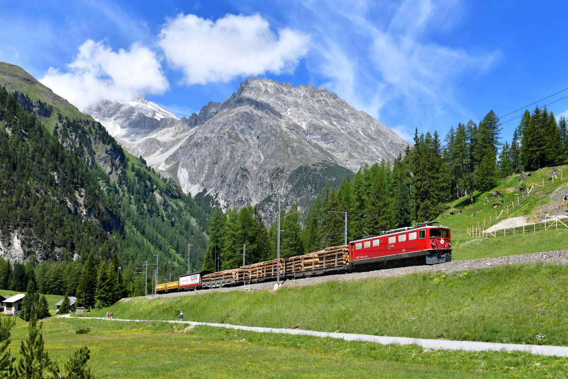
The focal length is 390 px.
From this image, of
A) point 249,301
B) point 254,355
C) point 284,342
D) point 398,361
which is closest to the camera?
point 398,361

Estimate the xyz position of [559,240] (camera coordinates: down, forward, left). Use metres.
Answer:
(5.62, 43.31, -30.42)

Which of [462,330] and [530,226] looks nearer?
[462,330]

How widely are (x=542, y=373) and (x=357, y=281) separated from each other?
20.8 metres

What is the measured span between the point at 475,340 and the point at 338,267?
23.2m

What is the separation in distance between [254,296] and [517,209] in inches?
1886

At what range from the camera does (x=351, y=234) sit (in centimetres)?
7862

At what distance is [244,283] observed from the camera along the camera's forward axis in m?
58.2

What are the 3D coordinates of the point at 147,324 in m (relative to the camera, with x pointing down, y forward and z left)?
(17.45, 50.62, 17.64)

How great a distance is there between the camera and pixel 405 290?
98.4ft

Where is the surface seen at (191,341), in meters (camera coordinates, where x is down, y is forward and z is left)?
(12.59, 32.44, 7.62)

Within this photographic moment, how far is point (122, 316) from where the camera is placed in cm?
6981

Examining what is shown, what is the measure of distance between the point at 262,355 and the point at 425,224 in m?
23.8

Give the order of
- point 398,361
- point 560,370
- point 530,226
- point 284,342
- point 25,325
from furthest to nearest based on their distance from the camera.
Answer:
1. point 25,325
2. point 530,226
3. point 284,342
4. point 398,361
5. point 560,370

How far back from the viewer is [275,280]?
5181cm

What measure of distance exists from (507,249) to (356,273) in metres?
20.7

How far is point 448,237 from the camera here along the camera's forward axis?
38844 millimetres

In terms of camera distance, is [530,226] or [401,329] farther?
[530,226]

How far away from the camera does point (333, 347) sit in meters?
24.6

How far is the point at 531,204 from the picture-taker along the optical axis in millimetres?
63719

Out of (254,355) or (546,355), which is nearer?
(546,355)

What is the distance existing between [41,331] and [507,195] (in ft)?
265

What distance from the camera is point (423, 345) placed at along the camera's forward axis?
21.4 m
